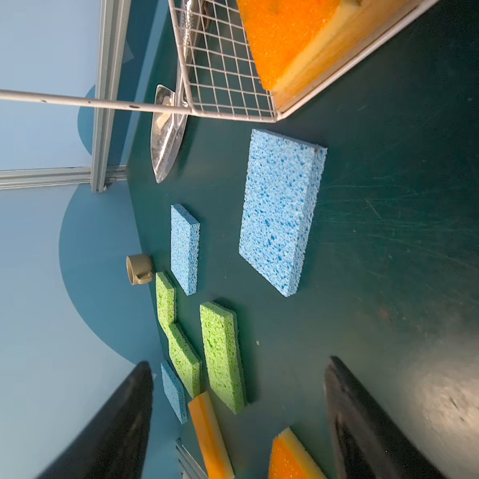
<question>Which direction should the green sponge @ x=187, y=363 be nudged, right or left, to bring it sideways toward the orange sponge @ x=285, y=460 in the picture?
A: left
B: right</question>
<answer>B</answer>
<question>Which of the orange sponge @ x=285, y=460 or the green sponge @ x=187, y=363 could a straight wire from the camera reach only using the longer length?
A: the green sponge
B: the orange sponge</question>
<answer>A</answer>
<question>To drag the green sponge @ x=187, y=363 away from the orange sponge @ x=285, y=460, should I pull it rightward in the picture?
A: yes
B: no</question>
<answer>B</answer>
